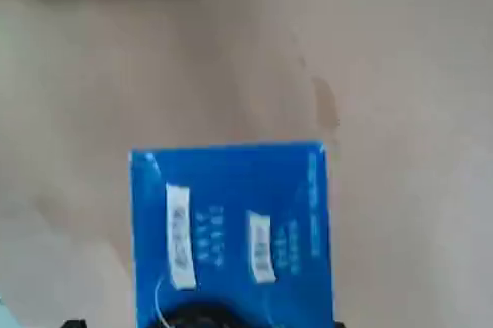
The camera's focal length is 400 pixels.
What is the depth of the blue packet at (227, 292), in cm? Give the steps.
Real size: about 6.6 cm
Edge pixels: (136, 296), (331, 288)
Size in pixels = sqrt((331 - 136)^2 + (296 - 288)^2) = 195 px
Distance = focal length * real size / size in pixels = 400 * 6.6 / 195 = 13.5 cm
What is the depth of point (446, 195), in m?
0.439
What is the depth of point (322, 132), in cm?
44.7
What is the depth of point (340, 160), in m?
0.457
